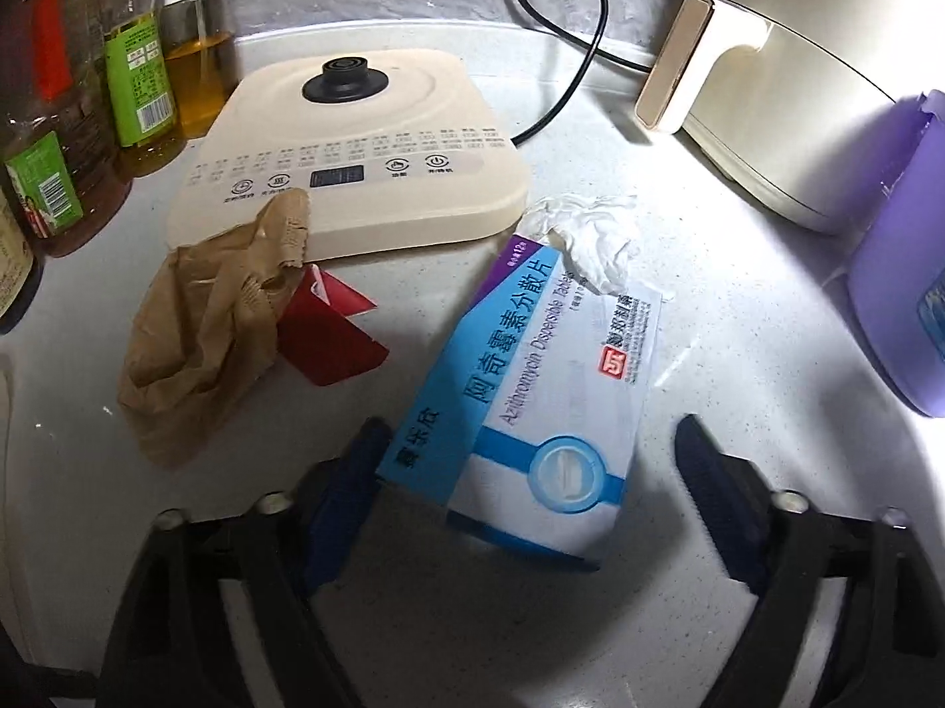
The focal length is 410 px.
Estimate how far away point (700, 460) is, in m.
0.09
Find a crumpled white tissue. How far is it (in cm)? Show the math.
Location: (592, 233)
Opposite edges: (537, 242), (636, 245)
Apparent size = √((636 − 537)² + (245 − 242)²) = 99 px
Physical size ≈ 3.9 cm
Depth = focal length × physical size / apparent size = 410 × 3.9 / 99 = 16.2 cm
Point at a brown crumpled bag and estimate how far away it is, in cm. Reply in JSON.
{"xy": [213, 326], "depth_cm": 9.8}
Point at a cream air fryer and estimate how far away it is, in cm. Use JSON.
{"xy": [817, 54], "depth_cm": 17.3}
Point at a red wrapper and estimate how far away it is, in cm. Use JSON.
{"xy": [329, 326], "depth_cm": 13.6}
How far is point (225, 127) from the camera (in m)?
0.17
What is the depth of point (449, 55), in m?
0.27
